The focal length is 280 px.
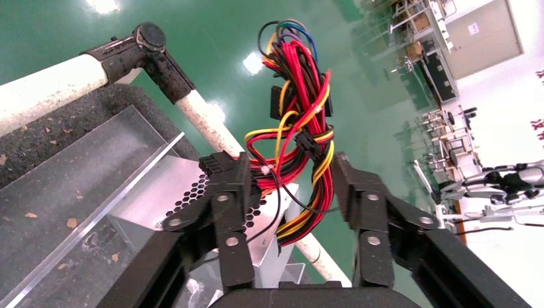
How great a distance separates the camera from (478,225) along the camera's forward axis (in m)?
4.263

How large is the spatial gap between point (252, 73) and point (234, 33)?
0.286 meters

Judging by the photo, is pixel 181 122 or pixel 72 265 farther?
pixel 181 122

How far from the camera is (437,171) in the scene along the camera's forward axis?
17.523 feet

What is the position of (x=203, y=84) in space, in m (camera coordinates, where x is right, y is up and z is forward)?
(-0.376, 0.385, 1.482)

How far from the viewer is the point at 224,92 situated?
1.598 meters

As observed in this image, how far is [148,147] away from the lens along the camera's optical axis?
323mm

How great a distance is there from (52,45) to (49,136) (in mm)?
1021

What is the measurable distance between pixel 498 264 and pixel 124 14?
17.960ft

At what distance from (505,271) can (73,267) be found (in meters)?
5.518

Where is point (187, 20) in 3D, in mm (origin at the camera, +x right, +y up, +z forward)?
(-476, 752, 1536)

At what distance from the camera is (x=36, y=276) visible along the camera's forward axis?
22.6 cm

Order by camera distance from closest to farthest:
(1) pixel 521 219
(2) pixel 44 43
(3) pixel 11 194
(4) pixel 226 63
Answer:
(3) pixel 11 194
(2) pixel 44 43
(4) pixel 226 63
(1) pixel 521 219

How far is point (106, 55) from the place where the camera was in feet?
0.785

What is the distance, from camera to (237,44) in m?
1.816

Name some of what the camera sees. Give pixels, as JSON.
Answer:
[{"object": "box", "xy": [160, 199]}]

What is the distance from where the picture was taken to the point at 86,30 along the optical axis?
1.104 meters

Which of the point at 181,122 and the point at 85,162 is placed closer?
the point at 85,162
